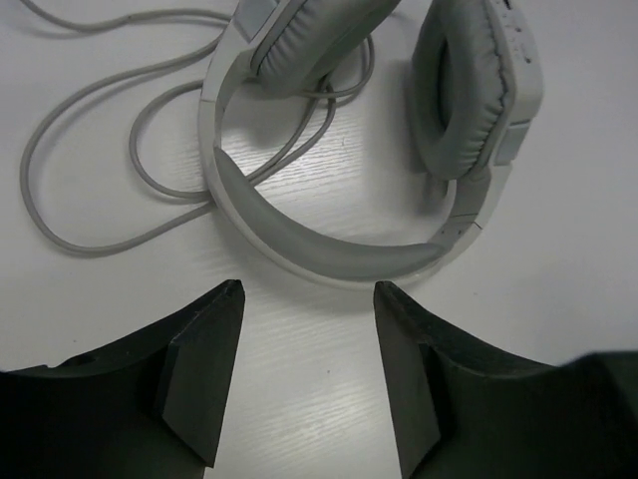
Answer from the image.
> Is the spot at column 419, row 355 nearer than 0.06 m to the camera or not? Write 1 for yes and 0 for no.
0
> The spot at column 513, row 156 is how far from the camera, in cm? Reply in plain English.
The depth of the spot at column 513, row 156 is 22.9 cm.
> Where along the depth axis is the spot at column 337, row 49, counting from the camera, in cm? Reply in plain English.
In camera coordinates, the spot at column 337, row 49 has a depth of 23.3 cm.
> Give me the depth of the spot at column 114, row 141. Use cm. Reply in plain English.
The range from the camera to the spot at column 114, row 141 is 23.5 cm.
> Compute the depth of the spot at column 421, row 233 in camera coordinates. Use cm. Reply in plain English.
The estimated depth of the spot at column 421, row 233 from the camera is 27.8 cm.
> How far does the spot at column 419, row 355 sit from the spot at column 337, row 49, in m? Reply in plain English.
Between the spot at column 337, row 49 and the spot at column 419, row 355, the distance is 0.204 m.
